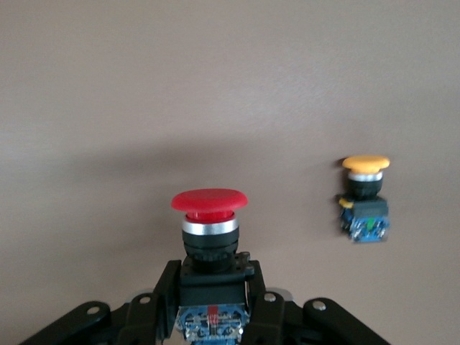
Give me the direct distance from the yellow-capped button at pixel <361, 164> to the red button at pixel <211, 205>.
about 16.7cm
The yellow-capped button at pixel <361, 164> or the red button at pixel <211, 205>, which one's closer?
the red button
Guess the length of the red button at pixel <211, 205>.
about 3.7cm
